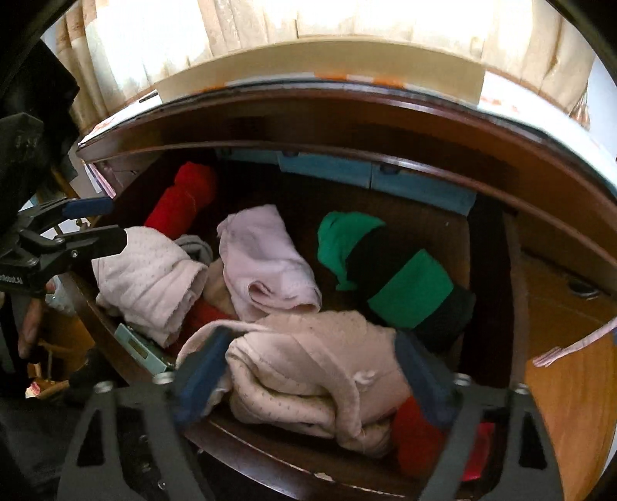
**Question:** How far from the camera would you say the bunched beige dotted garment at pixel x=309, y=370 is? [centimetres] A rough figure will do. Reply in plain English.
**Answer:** The camera is separated from the bunched beige dotted garment at pixel x=309, y=370 by 10 cm.

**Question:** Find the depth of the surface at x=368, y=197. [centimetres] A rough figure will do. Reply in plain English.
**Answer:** The estimated depth of the surface at x=368, y=197 from the camera is 27 cm.

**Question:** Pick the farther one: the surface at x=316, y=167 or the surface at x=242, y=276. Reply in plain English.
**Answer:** Given the surface at x=316, y=167 and the surface at x=242, y=276, the farther one from the lens is the surface at x=316, y=167.

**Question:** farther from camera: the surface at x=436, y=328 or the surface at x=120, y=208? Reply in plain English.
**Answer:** Of the surface at x=436, y=328 and the surface at x=120, y=208, the camera is farther from the surface at x=120, y=208.

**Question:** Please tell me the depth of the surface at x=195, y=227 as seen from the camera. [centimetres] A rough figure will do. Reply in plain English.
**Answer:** The distance from the camera to the surface at x=195, y=227 is 26 cm.

